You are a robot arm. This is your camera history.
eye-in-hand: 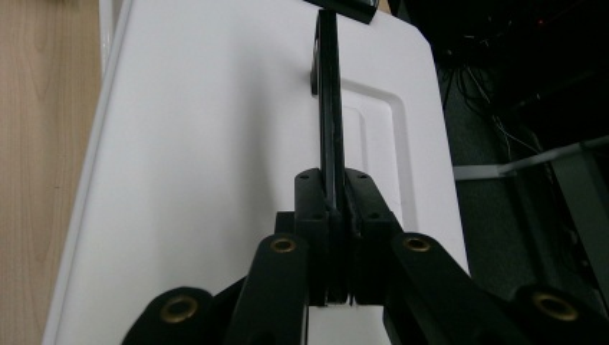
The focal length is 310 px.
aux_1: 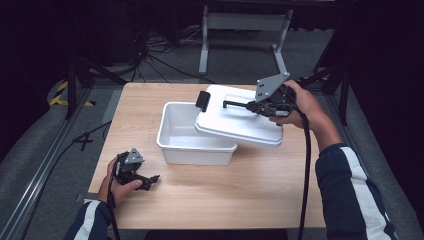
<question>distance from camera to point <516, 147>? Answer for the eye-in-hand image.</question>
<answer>1.59 meters.</answer>
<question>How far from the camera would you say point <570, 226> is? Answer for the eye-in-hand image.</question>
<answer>1.60 meters.</answer>
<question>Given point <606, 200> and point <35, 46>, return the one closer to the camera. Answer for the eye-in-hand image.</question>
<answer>Point <35, 46>.</answer>
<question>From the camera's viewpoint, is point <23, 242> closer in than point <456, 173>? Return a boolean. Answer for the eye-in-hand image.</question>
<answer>True</answer>
